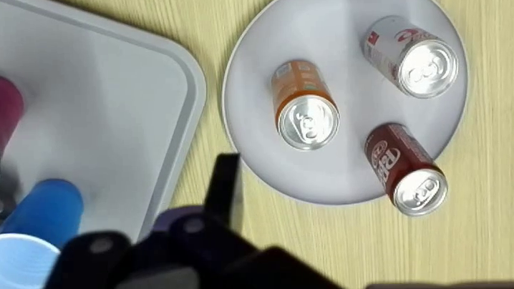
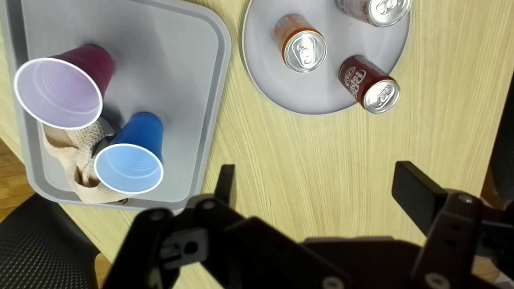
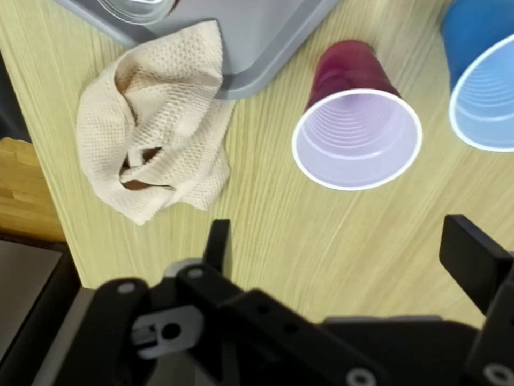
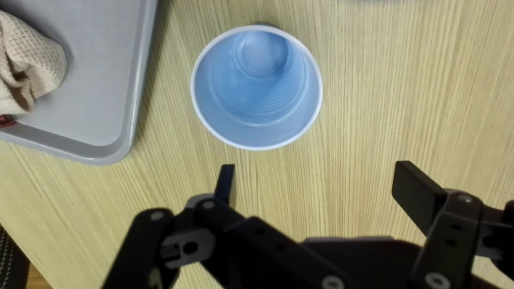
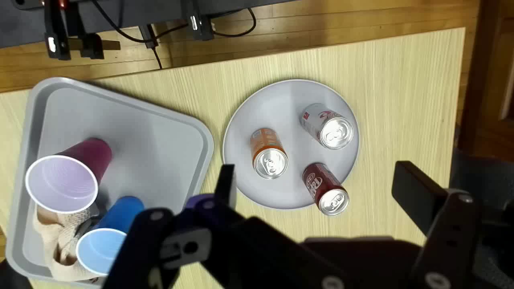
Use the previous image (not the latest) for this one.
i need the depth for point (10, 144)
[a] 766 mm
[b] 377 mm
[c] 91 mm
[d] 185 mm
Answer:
[b] 377 mm
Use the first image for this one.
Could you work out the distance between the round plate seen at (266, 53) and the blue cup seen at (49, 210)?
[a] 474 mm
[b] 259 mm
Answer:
[b] 259 mm
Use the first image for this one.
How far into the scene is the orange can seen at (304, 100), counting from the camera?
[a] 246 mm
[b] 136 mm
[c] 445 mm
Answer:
[c] 445 mm
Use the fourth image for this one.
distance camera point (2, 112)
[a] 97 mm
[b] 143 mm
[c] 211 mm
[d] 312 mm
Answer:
[d] 312 mm
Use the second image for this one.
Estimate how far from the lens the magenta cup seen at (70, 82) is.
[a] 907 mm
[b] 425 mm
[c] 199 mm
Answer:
[b] 425 mm
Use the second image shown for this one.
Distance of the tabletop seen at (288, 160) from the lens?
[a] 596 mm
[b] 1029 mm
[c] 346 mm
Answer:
[a] 596 mm
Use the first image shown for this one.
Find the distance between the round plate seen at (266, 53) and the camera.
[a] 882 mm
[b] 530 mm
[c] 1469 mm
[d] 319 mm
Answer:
[b] 530 mm
